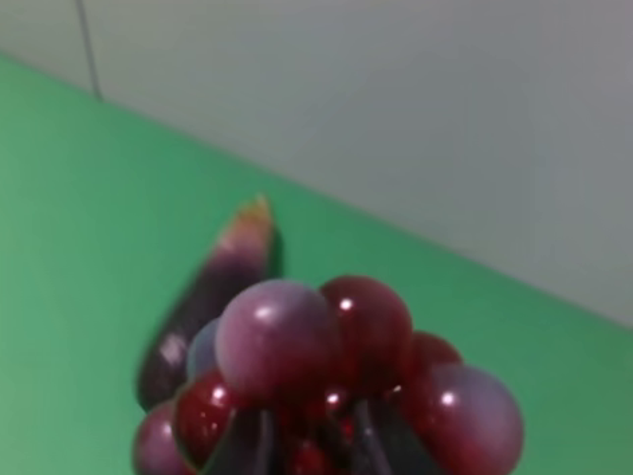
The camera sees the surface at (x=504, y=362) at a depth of 46.9 cm.
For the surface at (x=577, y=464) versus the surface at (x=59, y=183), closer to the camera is the surface at (x=577, y=464).
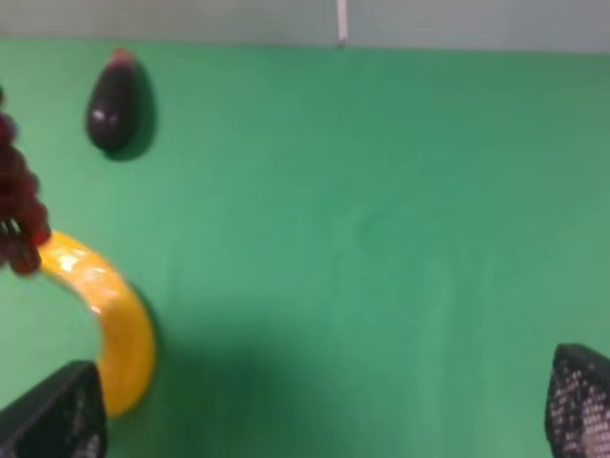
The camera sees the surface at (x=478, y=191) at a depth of 49.2 cm.
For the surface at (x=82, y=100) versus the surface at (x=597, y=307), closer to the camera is the surface at (x=597, y=307).
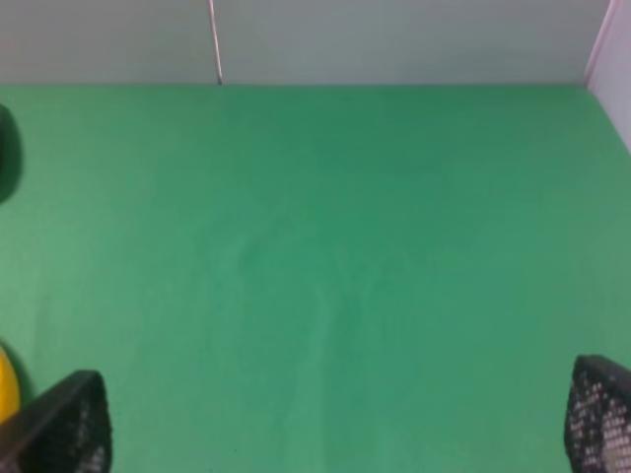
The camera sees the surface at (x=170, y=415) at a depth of 38.9 cm.
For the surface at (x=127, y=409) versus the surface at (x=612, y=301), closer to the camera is the surface at (x=127, y=409).
